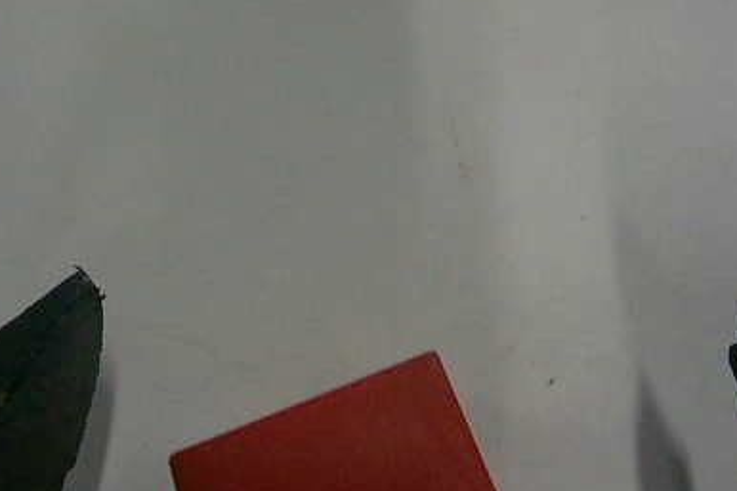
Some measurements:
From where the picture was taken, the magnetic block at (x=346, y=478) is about 9 centimetres away.
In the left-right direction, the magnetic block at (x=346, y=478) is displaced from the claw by 1 centimetre left.
